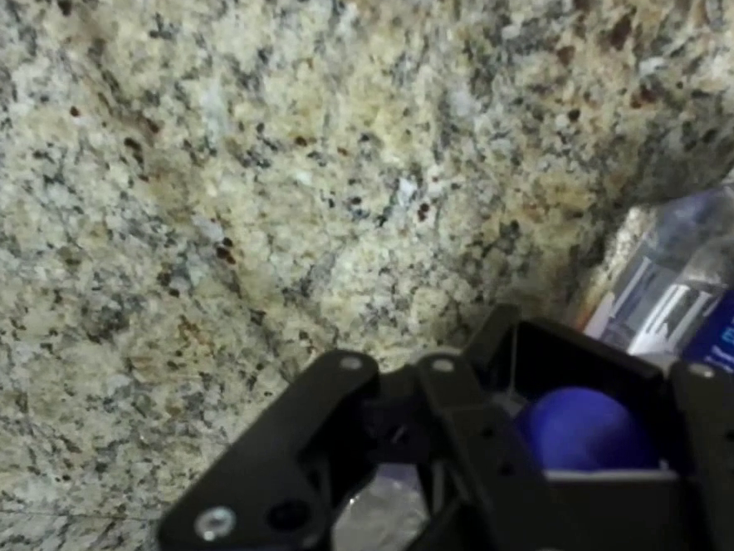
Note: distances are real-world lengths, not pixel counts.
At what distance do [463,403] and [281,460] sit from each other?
3.4 cm

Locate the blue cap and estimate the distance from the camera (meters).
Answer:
(589, 430), 0.112 meters

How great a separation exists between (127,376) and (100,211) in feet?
0.241

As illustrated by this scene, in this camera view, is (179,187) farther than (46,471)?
No

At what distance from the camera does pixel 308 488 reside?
91 millimetres

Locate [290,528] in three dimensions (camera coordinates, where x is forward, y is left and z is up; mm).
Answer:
(87, 11, -36)

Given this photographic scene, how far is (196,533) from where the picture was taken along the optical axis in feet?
0.274

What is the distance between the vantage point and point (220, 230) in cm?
23.0

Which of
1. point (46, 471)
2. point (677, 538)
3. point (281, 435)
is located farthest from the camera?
point (46, 471)

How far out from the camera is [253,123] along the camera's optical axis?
21.2 centimetres

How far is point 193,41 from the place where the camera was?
0.201m

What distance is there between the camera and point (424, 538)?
84mm

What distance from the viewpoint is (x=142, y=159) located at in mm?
220

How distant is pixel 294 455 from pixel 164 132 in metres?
0.152

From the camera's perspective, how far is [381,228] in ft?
0.741

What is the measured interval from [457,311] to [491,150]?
65mm

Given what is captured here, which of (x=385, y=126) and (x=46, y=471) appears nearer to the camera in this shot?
(x=385, y=126)

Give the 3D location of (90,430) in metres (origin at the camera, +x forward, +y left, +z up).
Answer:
(0.277, 0.121, -0.068)
